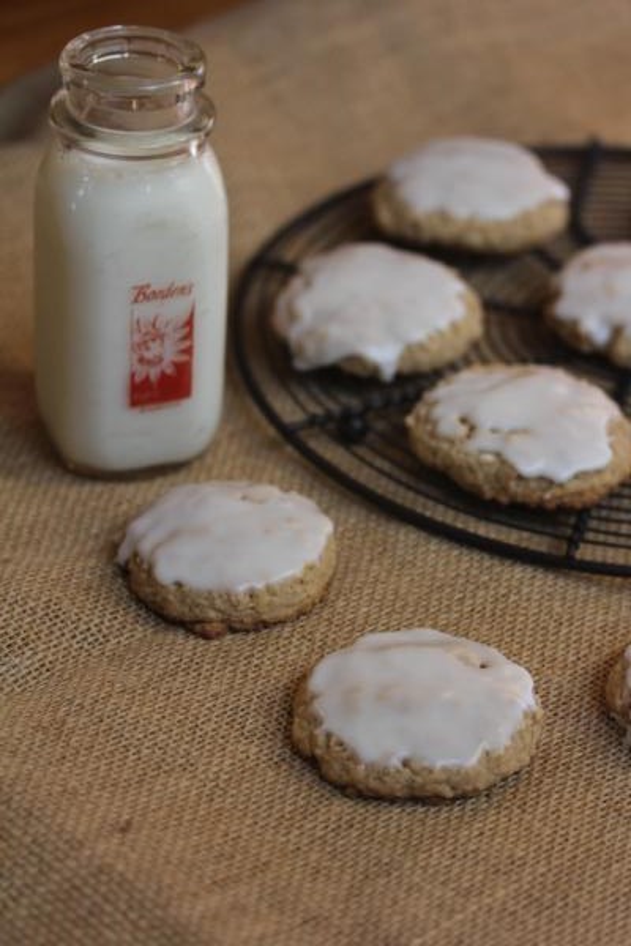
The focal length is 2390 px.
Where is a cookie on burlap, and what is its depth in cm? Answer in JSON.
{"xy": [415, 715], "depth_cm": 66.3}
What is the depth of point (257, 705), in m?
0.69
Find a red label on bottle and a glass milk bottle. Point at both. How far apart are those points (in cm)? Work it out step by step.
Red label on bottle: at (161, 344), depth ~ 75.2 cm
Glass milk bottle: at (130, 254), depth ~ 73.0 cm
Difference in the image plane ~ 2.8 cm
Depth difference = 75.2 - 73.0 = 2.2 cm
Total distance = sqrt(difference in the image plane**2 + depth difference**2) = sqrt(2.8**2 + 2.2**2) = 3.6 cm
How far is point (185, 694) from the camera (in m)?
0.69
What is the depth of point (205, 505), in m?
0.73
